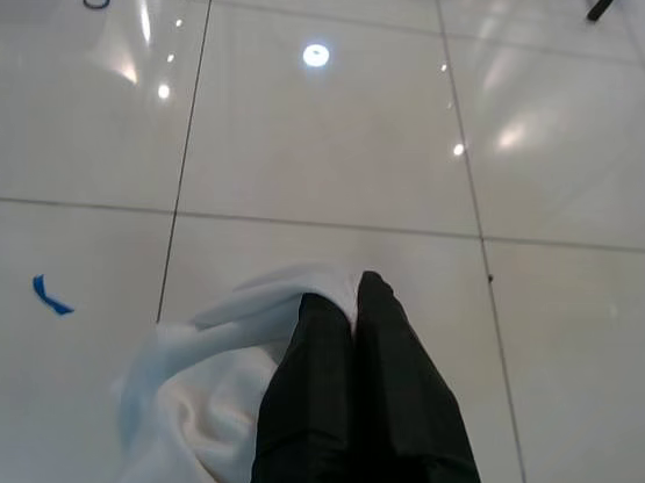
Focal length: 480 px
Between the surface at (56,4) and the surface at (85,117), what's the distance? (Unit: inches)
12.9 inches

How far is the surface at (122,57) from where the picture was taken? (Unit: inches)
38.5 inches

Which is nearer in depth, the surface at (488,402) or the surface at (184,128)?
the surface at (488,402)

